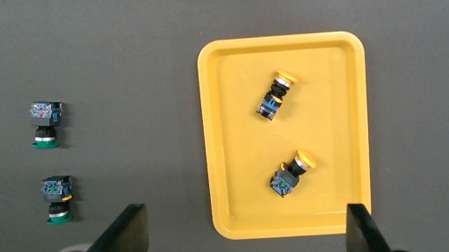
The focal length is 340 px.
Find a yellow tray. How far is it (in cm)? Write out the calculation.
Pixel: (322, 117)
Endpoints: (279, 36), (293, 235)
Span in pixels = √((293 − 279)² + (235 − 36)²) = 199 px
Actual span ≈ 33.0 cm
Distance from the camera = focal length × actual span ÷ span in pixels = 340 × 33.0 ÷ 199 = 56.4 cm
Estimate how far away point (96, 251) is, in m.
0.116
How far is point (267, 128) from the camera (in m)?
0.580
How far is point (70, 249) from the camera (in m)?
0.618
